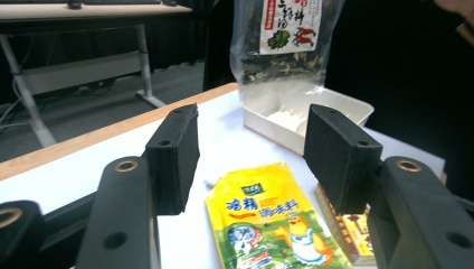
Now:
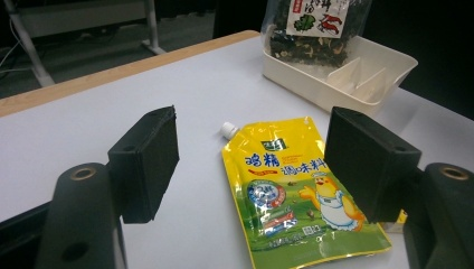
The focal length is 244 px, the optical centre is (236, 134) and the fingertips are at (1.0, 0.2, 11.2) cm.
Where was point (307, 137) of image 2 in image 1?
[283, 180]
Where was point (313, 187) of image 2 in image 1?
[286, 227]
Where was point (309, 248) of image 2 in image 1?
out of view
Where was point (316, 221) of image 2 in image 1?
[288, 258]
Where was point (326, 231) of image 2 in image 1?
[297, 267]
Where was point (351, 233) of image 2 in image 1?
[319, 267]
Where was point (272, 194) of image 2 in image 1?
[249, 235]
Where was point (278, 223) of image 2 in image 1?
[255, 262]
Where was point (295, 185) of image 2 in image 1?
[271, 226]
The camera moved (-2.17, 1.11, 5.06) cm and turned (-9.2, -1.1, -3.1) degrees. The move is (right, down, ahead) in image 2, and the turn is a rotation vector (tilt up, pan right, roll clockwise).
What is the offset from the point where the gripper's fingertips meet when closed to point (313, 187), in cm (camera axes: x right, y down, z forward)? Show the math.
Match in image 1: (286, 227)
Lens distortion: small
Without the rotation = (286, 227) rotated by (9.2, 1.1, 3.1) degrees = (285, 187)
Shift in x = 285 - 313 = -28 px
Pixels from centre = 285 - 236 = 49 px
Depth = (focal length * move right - pixels from centre * move ahead) / shift = (244 * (-2.17) - 49 * 5.06) / (-28) = (-529.48 - 247.94) / (-28) = -777.42 / (-28) = 27.8 cm
Right of the camera = (x - centre x) * depth / focal length = (313 - 236) * 27.8 / 244 = 8.8 cm
Down from the camera = (y - centre y) * depth / focal length = (187 - 134) * 27.8 / 244 = 6.0 cm
From the fingertips = (right, down, depth) - fingertips = (8.8, 6.0, 27.8) - (1.0, 0.2, 11.2) = (7.8, 5.8, 16.6) cm
If I closed now, would that point be between the fingertips? no
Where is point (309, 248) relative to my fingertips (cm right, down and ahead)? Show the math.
Match in image 1: out of view, so can't triangulate
Depth ≈ 22.1 cm
Right of the camera = (x - centre x) * depth / focal length = (309 - 236) * 22.1 / 244 = 6.6 cm
Down from the camera = (y - centre y) * depth / focal length = (248 - 134) * 22.1 / 244 = 10.3 cm
From the fingertips = (right, down, depth) - fingertips = (6.6, 10.3, 22.1) - (1.0, 0.2, 11.2) = (5.6, 10.1, 10.9) cm
If I closed now, would that point be between the fingertips? no
